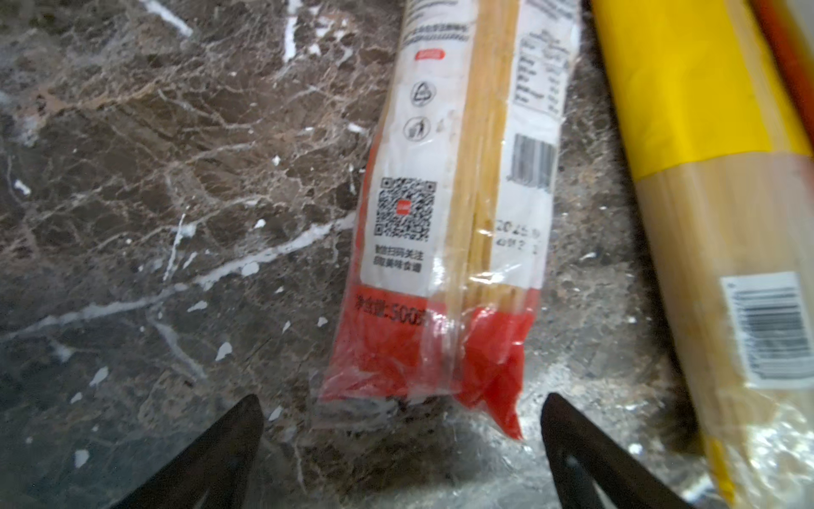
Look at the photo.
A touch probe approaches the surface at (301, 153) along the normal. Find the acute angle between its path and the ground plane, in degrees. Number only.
90

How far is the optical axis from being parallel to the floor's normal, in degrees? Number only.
8

